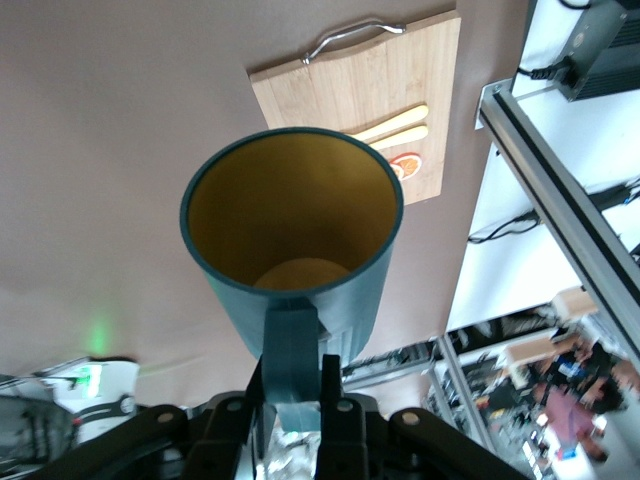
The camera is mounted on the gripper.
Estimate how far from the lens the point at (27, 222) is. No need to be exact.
Looks like 541 millimeters.
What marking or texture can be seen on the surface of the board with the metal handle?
Light wood grain
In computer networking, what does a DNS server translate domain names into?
IP addresses
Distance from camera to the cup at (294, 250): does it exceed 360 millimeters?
no
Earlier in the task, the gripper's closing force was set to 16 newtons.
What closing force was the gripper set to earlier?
The gripper's closing force was set to 16 newtons.
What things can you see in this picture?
I can see a cup in a black gripper, a wooden board with a metal handle, two light-coloured utensil shapes, orange citrus slices, a metal frame, cables and some people in the background.
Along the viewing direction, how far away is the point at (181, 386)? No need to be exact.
Maybe 1355 millimeters.
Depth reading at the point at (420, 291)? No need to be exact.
The camera is 1131 millimeters from the point at (420, 291).
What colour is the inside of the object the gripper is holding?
The inside is a brownish yellow.
